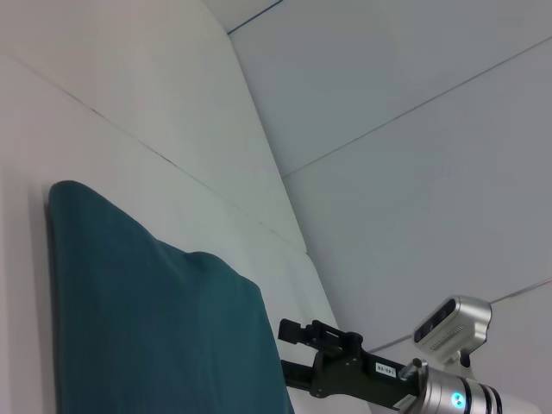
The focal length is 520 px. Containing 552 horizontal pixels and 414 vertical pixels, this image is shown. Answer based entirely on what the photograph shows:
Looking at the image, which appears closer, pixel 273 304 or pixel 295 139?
pixel 273 304

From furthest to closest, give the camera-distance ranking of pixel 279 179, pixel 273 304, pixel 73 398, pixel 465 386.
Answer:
pixel 279 179
pixel 273 304
pixel 465 386
pixel 73 398

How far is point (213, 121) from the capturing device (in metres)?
0.80

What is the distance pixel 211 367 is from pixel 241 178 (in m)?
0.41

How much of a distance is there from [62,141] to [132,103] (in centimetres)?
16.3

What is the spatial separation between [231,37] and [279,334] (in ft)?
2.69

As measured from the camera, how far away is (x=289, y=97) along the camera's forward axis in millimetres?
1121

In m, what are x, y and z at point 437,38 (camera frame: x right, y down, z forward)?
(0.323, -0.333, 1.024)

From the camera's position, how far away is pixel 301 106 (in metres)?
1.10

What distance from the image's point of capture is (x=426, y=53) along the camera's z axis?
1.02 m

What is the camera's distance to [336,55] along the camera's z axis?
3.608 ft

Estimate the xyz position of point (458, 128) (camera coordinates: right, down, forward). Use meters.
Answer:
(0.342, -0.151, 0.963)

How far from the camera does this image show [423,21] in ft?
3.43

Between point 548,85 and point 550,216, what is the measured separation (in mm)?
235

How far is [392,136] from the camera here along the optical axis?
3.312 feet

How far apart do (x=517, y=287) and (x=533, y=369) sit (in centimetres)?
12.7

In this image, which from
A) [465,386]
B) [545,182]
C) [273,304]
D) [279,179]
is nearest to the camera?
[465,386]

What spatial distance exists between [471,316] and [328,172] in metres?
0.53

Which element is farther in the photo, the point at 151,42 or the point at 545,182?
the point at 545,182

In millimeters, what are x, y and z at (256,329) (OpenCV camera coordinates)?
(-14, 122, 542)

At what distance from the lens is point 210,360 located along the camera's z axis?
431 millimetres

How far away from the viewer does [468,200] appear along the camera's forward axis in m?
0.92

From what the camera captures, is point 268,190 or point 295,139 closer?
point 268,190
